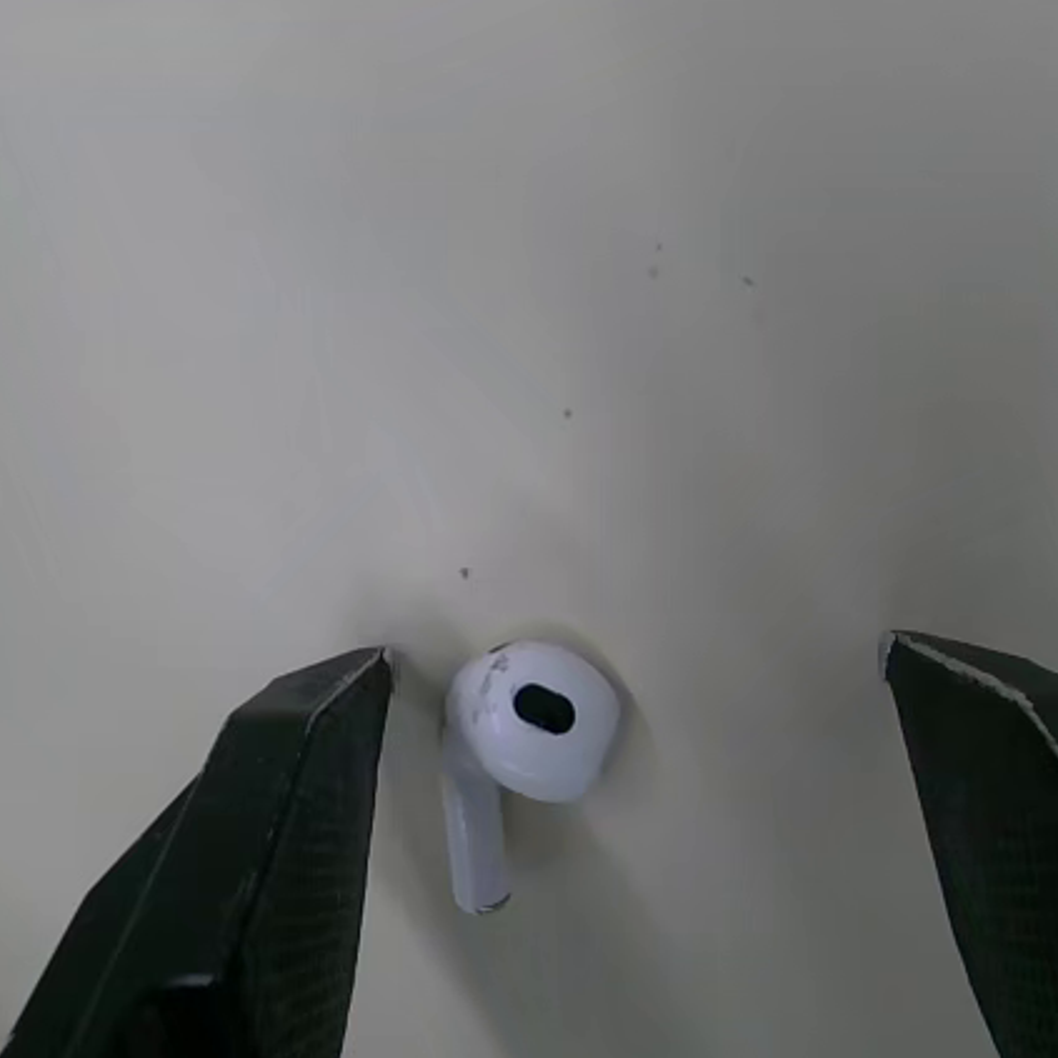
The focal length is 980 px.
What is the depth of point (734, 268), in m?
0.093
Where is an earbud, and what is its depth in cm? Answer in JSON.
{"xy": [534, 716], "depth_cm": 9.7}
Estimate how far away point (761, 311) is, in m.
0.094
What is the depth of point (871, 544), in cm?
9.8
